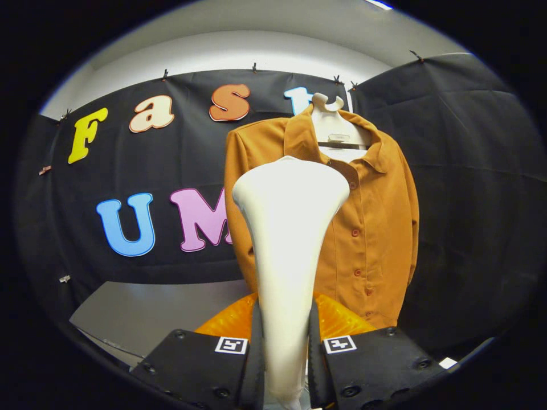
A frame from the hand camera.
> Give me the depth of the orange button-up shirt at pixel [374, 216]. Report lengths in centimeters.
Approximately 34.1 centimeters.
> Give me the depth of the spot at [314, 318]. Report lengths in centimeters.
Approximately 8.7 centimeters.
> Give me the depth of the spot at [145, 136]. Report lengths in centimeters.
Approximately 65.5 centimeters.
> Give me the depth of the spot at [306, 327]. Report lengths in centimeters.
Approximately 9.3 centimeters.
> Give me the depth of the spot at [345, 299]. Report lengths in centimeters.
Approximately 31.6 centimeters.
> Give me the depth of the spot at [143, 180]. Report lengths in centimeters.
Approximately 67.6 centimeters.
